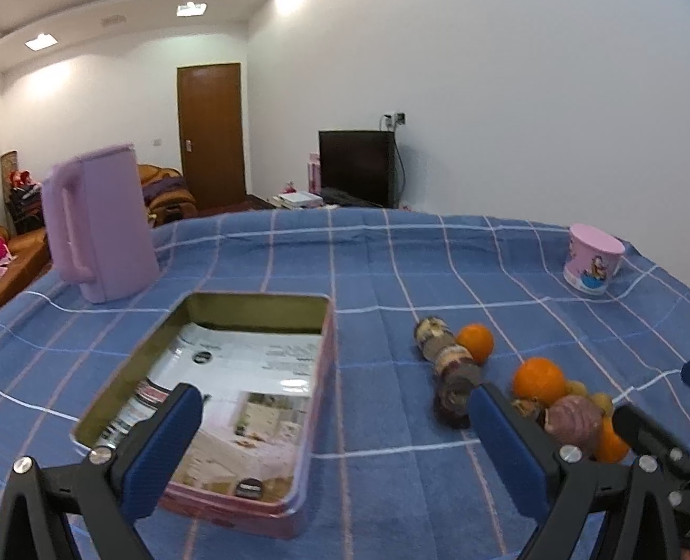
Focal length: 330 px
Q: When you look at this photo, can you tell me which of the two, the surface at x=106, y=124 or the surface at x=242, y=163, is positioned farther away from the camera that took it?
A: The surface at x=242, y=163.
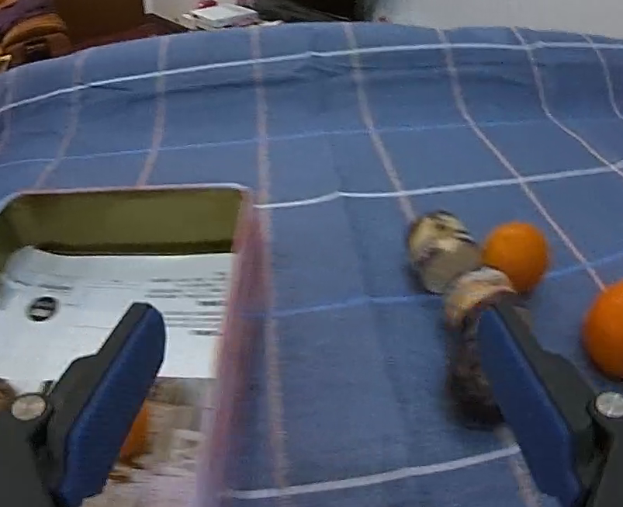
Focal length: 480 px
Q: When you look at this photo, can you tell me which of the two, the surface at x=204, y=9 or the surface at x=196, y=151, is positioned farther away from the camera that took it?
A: The surface at x=204, y=9.
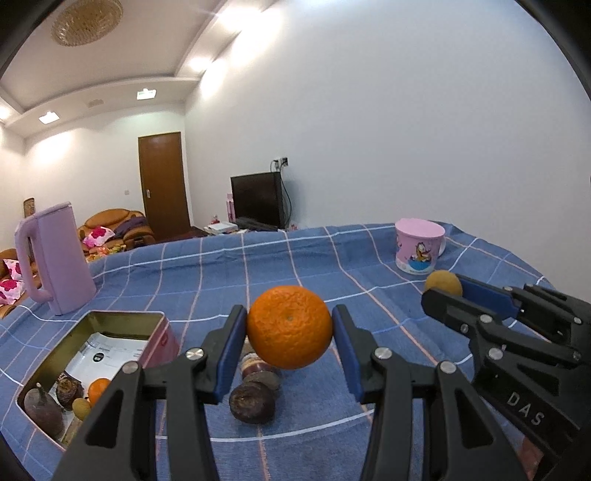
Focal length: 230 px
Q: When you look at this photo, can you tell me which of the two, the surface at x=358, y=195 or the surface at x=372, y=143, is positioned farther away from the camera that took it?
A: The surface at x=358, y=195.
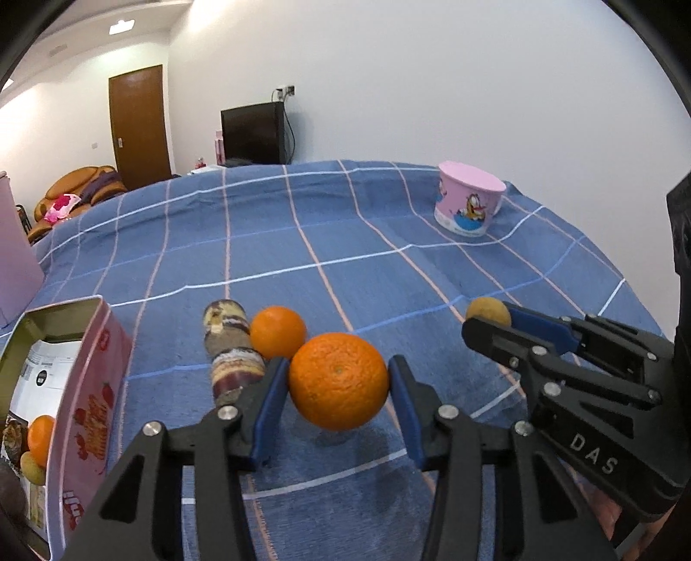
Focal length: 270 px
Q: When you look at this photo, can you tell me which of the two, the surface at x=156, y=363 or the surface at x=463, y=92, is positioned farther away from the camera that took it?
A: The surface at x=463, y=92.
